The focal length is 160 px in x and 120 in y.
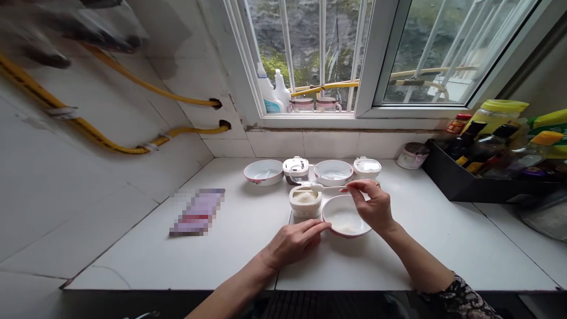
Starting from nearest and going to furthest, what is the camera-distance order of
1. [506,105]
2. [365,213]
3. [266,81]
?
[365,213] < [506,105] < [266,81]

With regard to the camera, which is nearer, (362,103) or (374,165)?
(374,165)

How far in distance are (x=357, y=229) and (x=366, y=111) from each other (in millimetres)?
459

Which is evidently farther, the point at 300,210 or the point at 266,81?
the point at 266,81

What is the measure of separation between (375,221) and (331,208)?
5.95 inches

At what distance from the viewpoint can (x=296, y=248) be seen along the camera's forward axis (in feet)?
0.90

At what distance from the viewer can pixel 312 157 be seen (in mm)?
636

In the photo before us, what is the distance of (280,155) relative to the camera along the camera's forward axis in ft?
2.15

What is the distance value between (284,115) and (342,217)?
18.48 inches

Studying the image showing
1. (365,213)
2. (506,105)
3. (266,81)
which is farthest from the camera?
(266,81)

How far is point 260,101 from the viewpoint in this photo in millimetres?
578

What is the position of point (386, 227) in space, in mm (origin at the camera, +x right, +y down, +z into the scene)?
(174, 157, 242)

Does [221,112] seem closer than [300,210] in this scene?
No

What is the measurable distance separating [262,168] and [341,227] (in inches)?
13.20

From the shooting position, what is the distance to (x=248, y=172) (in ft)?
1.76

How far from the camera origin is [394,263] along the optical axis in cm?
27.2

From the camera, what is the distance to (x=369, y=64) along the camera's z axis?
392 mm

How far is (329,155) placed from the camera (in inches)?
23.65

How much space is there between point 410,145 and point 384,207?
401mm

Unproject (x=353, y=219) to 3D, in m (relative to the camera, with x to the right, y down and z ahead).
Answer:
(0.163, 0.190, 0.352)

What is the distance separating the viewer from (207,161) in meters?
0.71

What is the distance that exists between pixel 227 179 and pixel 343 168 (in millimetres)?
388

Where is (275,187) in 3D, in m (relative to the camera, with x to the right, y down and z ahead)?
(-0.020, 0.115, 0.524)
